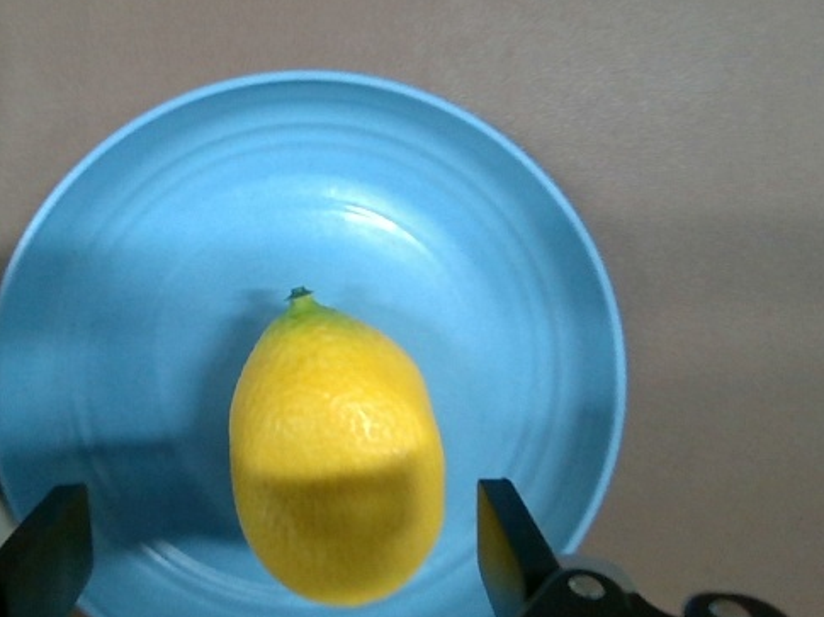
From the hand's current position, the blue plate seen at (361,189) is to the right.
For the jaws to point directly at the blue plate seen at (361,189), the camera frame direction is up.
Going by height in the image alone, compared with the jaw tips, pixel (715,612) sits lower.
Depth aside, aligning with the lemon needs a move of 0.5 inches right and 0.2 inches up.
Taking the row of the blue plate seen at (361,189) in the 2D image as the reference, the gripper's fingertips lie below it.
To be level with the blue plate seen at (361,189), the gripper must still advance 2.4 inches.
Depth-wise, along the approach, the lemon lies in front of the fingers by 0.2 inches.
